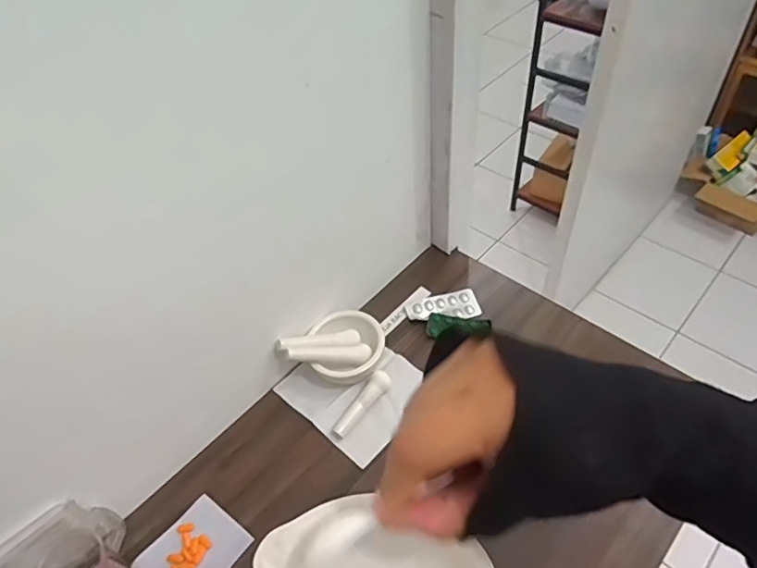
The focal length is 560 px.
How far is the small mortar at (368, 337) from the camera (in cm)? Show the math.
Edge pixels: (306, 333), (384, 333)
Physical size ≈ 9.9 cm
Apparent size = 384 − 306 = 78 px
Distance = focal length × physical size / apparent size = 560 × 9.9 / 78 = 71.1 cm
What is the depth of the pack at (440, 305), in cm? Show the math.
Edge pixels: (406, 314), (478, 302)
Physical size ≈ 10.0 cm
Apparent size = √((478 − 406)² + (314 − 302)²) = 73 px
Distance = focal length × physical size / apparent size = 560 × 10.0 / 73 = 76.7 cm
